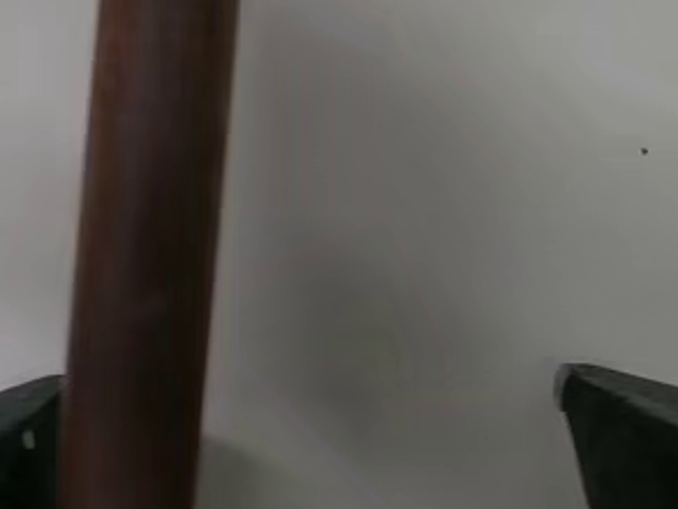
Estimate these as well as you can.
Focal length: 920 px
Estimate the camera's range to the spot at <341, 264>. 11.0 centimetres
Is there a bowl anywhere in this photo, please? No, there is no bowl in view.
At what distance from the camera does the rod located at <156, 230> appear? 7.2 centimetres
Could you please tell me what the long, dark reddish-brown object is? A smooth rod
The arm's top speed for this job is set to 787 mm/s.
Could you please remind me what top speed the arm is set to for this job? The arm's top speed is set to 787 mm/s.
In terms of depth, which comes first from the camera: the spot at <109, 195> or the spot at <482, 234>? The spot at <109, 195>
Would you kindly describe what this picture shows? A dark reddish-brown rod stands out on the left against a plain pale grey-white background, with black gripper fingers at the lower corners and a tiny dark speck at the upper right.
